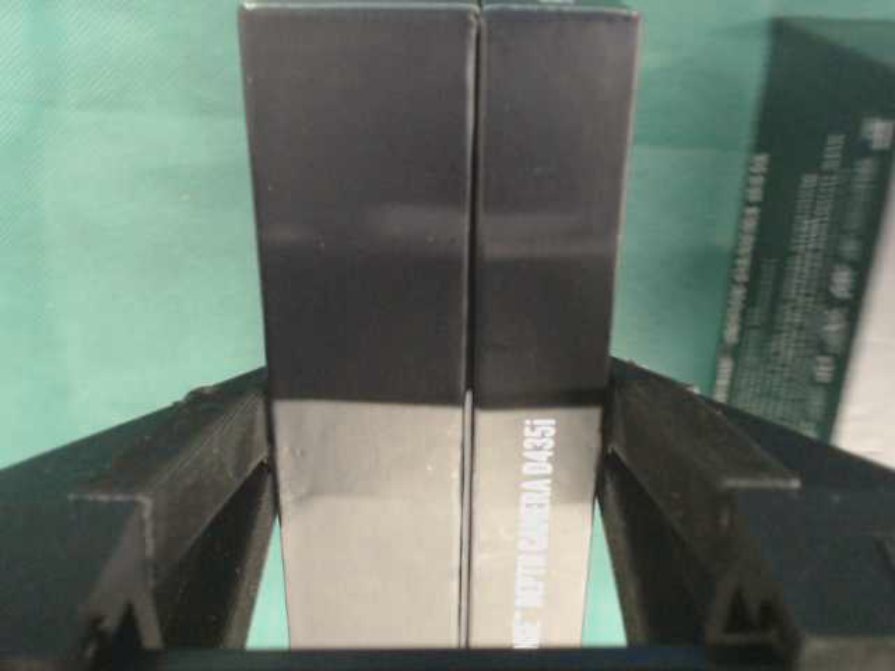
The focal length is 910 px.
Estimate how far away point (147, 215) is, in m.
0.24
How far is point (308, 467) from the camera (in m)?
0.14
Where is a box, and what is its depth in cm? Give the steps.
Pixel: (361, 90)
Opposite edges: (265, 323), (466, 323)
Size in pixels = 466 − 265 = 201 px
Real size ≈ 2.8 cm
Distance from the camera = focal length × real size / size in pixels = 910 × 2.8 / 201 = 12.7 cm
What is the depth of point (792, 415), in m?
0.19
